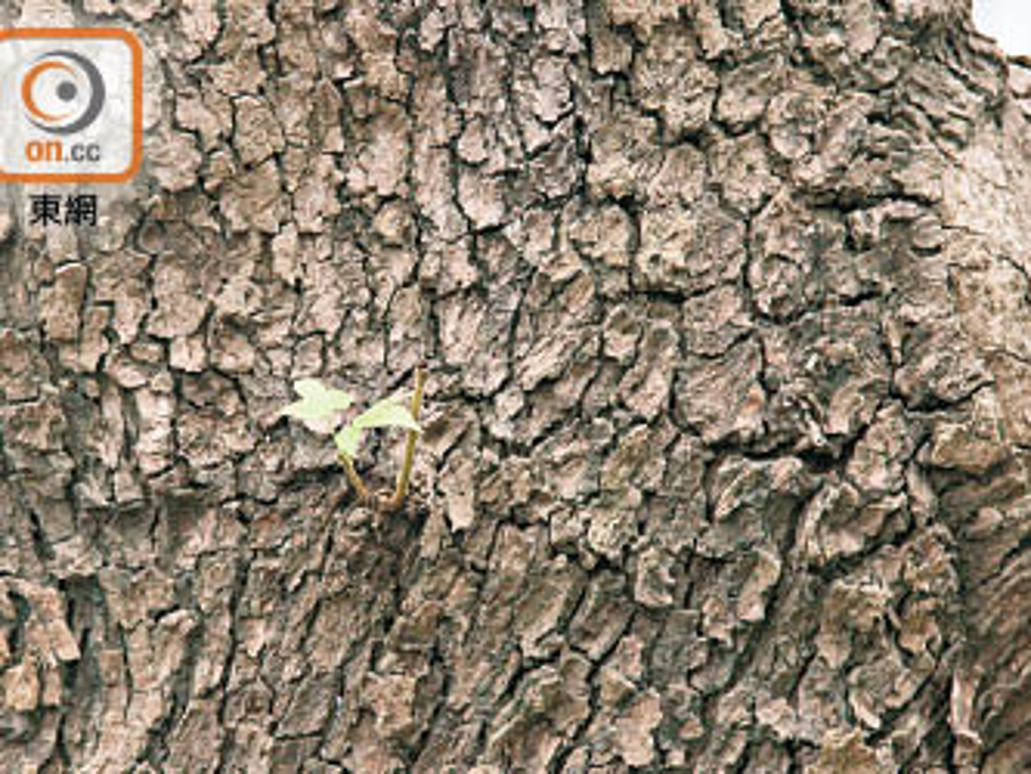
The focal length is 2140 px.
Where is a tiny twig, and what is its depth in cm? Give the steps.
Position in the image: (410, 447)
Endpoints: (391, 512), (422, 369)
Span in pixels = √((422 - 391)² + (512 - 369)²) = 146 px
Real span ≈ 6.4 cm
Distance from the camera = focal length · real span / span in pixels = 2140 · 6.4 / 146 = 93.8 cm
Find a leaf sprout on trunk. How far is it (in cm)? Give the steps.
Position in the image: (363, 422)
Endpoints: (301, 379), (410, 472)
Span in pixels = √((410 - 301)² + (472 - 379)²) = 143 px
Real span ≈ 6.1 cm
Distance from the camera = focal length · real span / span in pixels = 2140 · 6.1 / 143 = 91.3 cm
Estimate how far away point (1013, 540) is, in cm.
98.8
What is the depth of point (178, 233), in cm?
98.0
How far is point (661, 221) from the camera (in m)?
0.989
